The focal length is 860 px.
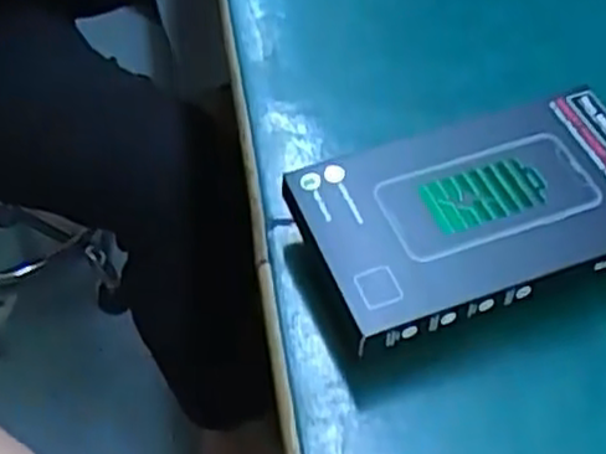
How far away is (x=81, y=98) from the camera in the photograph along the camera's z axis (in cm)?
78.9

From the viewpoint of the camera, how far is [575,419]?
290 mm

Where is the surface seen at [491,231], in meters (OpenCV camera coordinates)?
(0.067, 0.002, 0.304)

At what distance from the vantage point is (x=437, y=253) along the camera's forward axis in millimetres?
299

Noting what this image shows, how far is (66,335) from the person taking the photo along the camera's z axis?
3.931ft

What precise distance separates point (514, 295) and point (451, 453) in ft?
0.189

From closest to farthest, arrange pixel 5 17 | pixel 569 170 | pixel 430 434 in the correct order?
pixel 430 434 → pixel 569 170 → pixel 5 17

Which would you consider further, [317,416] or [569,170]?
[569,170]

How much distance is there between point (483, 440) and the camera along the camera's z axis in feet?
0.933

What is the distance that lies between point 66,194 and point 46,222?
0.335m

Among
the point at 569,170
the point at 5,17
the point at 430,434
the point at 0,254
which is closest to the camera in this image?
the point at 430,434

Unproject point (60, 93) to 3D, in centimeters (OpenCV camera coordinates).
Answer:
(-22.1, -12.2, 79.0)

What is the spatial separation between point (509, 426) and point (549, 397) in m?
0.019

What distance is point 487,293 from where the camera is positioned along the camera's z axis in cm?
29.2

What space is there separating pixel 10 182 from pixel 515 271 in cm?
62.9

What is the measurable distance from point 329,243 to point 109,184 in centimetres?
51.9

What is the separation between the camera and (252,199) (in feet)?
1.157

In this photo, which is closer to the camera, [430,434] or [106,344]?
[430,434]

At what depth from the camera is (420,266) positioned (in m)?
0.295

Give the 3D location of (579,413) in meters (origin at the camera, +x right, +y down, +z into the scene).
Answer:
(0.094, 0.064, 0.291)

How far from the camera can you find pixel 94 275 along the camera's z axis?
45.16 inches

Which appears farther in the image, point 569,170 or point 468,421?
point 569,170

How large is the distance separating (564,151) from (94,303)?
3.062 feet
